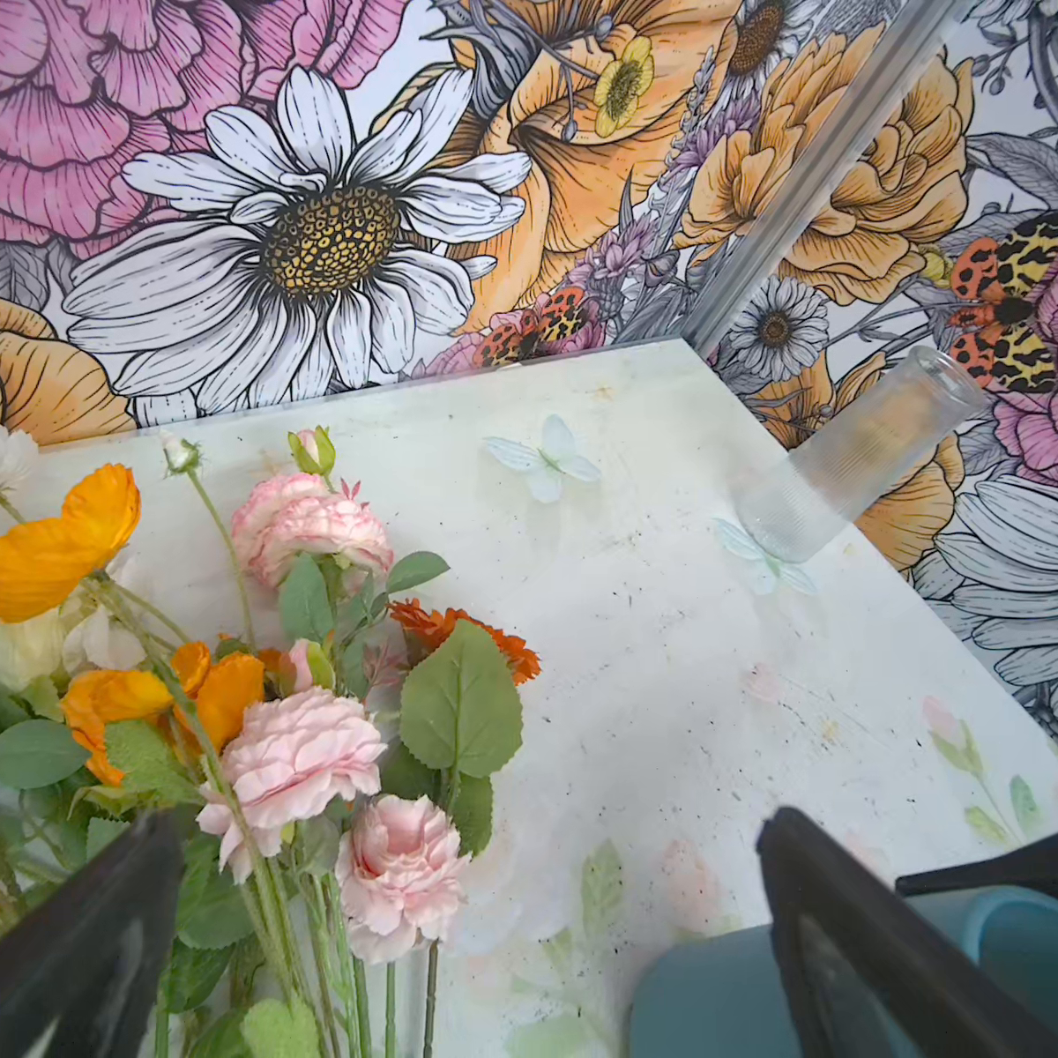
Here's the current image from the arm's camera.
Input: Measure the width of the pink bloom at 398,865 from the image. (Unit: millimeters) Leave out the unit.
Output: 61
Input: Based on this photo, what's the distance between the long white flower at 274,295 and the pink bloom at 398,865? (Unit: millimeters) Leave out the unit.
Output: 357
